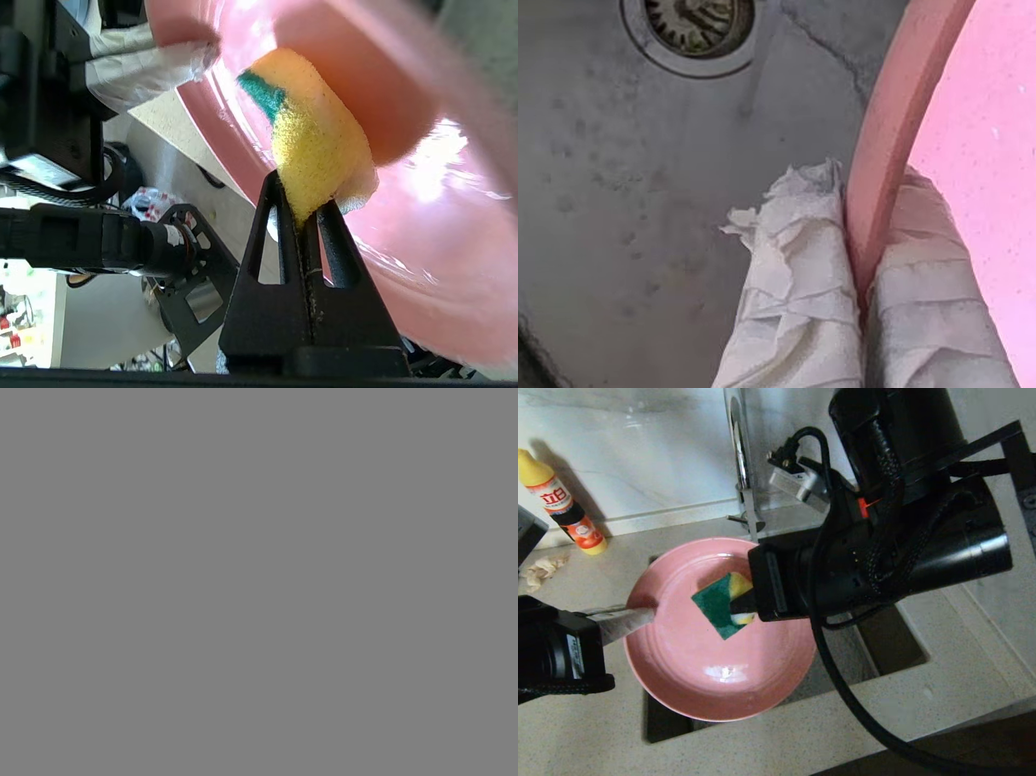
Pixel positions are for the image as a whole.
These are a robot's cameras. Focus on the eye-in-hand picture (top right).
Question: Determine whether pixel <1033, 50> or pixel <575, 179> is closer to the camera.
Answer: Pixel <1033, 50> is in front.

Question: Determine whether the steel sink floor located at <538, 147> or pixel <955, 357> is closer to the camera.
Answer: Pixel <955, 357> is in front.

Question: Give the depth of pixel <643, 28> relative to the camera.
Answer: 0.569 meters from the camera.

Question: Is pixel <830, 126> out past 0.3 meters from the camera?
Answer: yes

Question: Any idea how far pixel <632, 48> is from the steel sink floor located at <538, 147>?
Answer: Around 0.098 meters, point to point.

